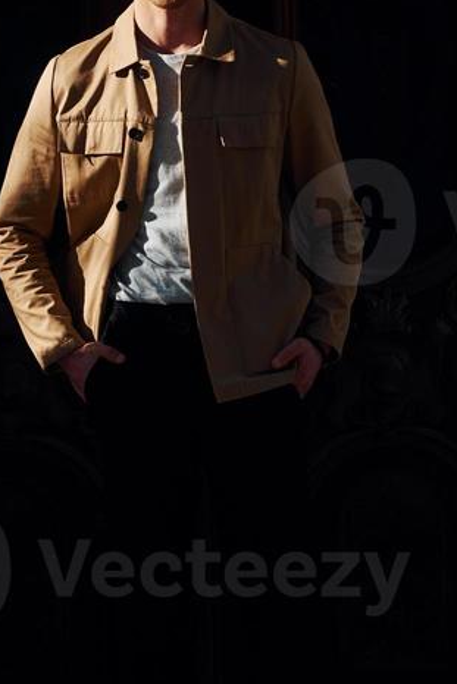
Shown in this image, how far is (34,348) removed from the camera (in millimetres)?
7768

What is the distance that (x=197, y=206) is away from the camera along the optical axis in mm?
7671

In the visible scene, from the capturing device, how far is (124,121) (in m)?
7.80

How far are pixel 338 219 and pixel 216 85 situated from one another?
385mm

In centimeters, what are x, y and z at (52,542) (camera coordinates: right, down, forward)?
(-40, 46, 905)

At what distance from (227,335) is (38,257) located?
1.64ft

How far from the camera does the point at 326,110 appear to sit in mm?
7987

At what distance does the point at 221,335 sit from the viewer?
7.63m

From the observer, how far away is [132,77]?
25.7 feet

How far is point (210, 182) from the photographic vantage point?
25.3ft

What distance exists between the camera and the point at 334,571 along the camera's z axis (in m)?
9.02

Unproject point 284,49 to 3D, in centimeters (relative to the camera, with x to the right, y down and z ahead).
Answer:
(11, -59, 797)

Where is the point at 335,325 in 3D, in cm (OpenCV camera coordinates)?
(21, -3, 784)

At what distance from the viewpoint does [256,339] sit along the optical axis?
303 inches
